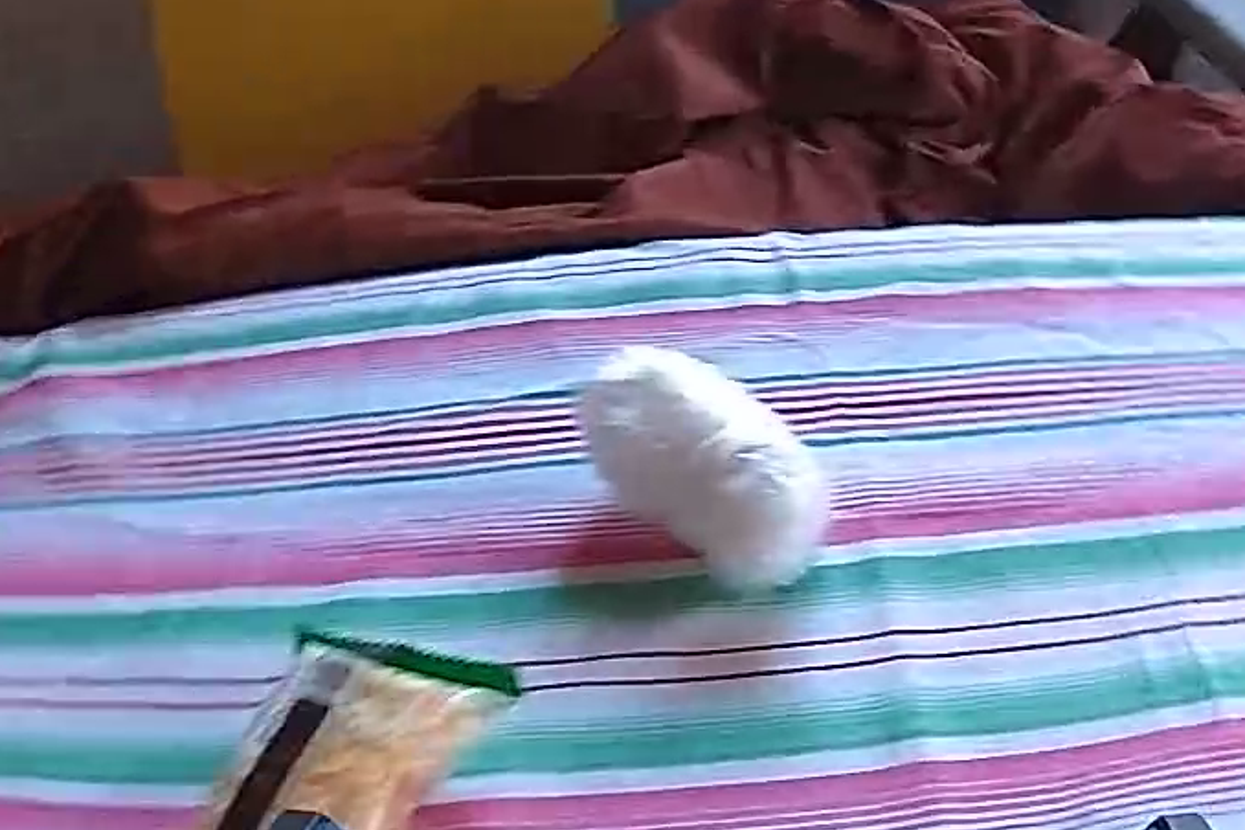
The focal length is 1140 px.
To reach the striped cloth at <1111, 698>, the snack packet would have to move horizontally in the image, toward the right.
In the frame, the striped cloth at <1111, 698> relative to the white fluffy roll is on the right.
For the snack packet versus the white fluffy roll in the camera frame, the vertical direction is down.
